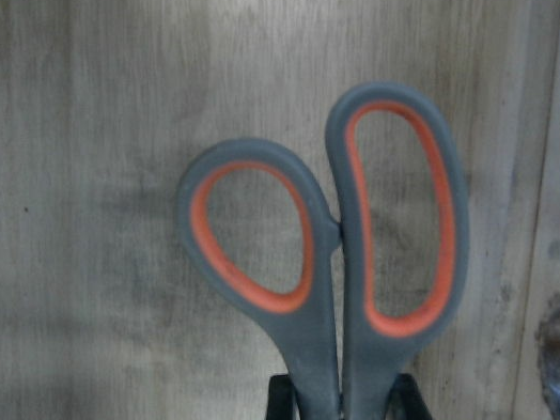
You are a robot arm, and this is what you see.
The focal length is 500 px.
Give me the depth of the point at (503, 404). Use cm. It's roughly 16.5 cm from the lens.
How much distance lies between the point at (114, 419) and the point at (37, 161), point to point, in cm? Looks like 11.2 cm.
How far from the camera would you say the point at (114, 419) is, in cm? 21.2 cm from the camera.
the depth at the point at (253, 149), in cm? 13.5 cm.
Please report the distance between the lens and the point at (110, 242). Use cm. I'd estimate 20.0 cm.
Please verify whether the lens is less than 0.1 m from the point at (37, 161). no
